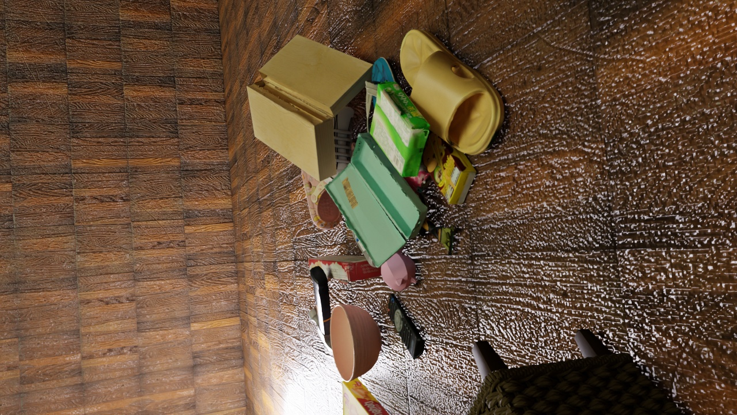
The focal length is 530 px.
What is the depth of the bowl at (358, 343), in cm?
106.0
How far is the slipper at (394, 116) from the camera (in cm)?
86.9
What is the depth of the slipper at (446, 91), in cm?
73.3
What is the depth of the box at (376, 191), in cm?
85.6
